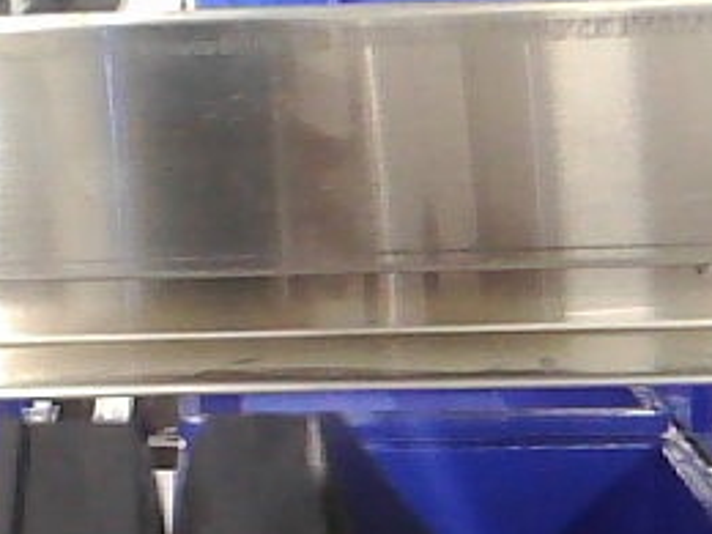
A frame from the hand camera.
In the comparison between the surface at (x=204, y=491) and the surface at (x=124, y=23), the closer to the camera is the surface at (x=204, y=491).
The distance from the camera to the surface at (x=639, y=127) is 32.7cm.
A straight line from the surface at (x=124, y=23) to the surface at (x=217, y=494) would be 21.3cm long.
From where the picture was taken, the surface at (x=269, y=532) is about 9.7cm away.
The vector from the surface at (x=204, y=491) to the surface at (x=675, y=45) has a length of 24.3cm.
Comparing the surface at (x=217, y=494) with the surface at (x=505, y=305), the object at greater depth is the surface at (x=505, y=305).
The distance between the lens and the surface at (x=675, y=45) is 31.9cm.
